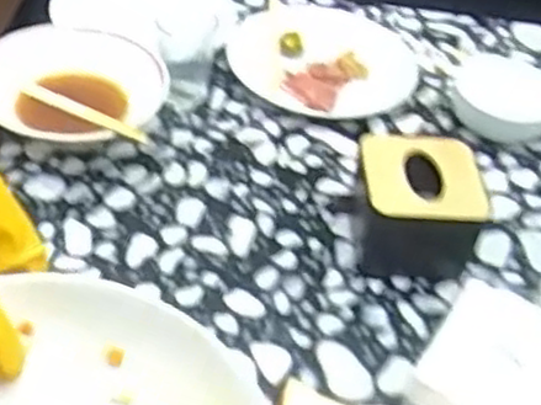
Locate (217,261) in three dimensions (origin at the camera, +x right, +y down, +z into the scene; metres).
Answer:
(-0.049, 0.055, 0.821)

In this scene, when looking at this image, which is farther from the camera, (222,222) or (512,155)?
(512,155)

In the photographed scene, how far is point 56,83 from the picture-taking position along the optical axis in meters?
0.947

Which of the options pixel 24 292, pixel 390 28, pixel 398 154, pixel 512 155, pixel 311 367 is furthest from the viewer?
pixel 390 28

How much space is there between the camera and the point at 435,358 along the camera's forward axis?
0.704 m

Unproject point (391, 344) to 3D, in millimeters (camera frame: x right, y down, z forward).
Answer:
(104, 122, 771)

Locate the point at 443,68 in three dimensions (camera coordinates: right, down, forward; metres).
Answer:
(0.214, -0.167, 1.093)

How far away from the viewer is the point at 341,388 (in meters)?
0.726

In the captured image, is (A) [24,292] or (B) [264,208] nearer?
(A) [24,292]

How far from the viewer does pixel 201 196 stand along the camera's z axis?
2.893 feet

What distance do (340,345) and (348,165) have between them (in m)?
0.242

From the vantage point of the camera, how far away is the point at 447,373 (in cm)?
69.6

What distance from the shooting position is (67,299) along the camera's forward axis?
368mm

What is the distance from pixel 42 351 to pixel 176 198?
0.509 m

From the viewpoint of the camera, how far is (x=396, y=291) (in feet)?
2.670

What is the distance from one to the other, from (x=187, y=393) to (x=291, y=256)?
0.457 metres

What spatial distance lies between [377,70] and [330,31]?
93mm

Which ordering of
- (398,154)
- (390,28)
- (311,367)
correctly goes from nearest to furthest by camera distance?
(311,367) → (398,154) → (390,28)

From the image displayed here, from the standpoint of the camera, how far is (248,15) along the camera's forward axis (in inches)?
45.67

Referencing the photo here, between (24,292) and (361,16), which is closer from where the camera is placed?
(24,292)

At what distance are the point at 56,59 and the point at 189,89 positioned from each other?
156 millimetres

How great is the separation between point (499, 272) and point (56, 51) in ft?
1.752

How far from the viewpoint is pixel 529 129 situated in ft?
3.200
